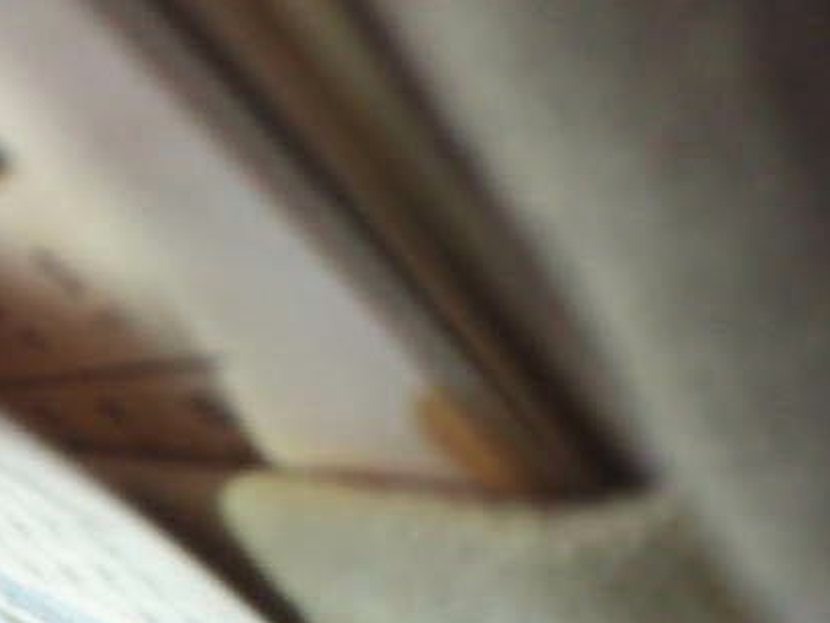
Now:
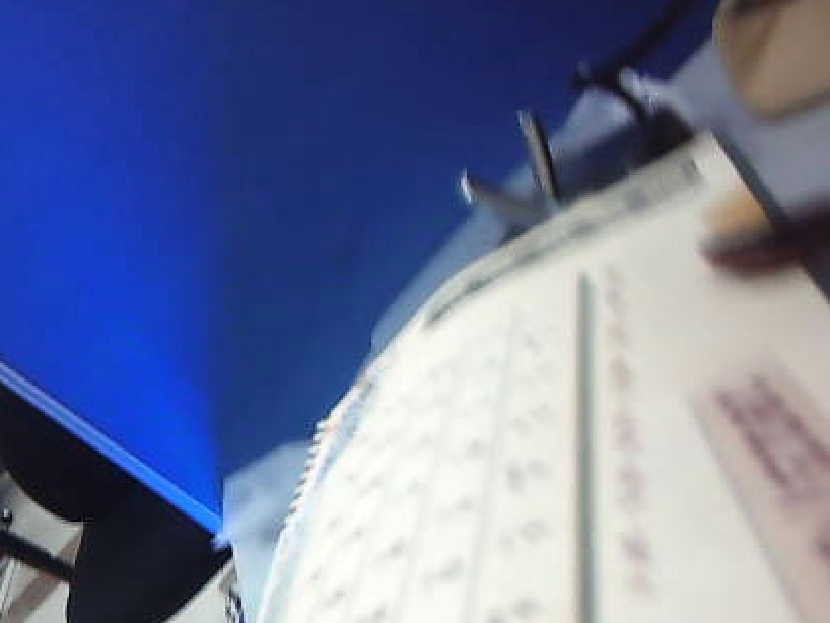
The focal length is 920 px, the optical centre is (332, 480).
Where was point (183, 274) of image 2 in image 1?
out of view
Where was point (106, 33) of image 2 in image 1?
out of view
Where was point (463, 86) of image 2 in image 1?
out of view
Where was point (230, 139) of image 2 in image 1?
out of view
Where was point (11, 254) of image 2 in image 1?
out of view
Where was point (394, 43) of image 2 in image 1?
out of view
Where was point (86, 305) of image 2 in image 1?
out of view
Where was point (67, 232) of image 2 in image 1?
out of view
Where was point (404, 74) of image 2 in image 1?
out of view
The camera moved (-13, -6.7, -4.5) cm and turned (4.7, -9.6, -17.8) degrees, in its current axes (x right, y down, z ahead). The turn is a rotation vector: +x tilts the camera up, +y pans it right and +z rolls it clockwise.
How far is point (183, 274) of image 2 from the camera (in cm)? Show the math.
Match in image 1: out of view, so can't triangulate
Estimated depth ≈ 53.2 cm
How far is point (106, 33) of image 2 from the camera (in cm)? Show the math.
Match in image 1: out of view, so can't triangulate
Estimated depth ≈ 46.6 cm
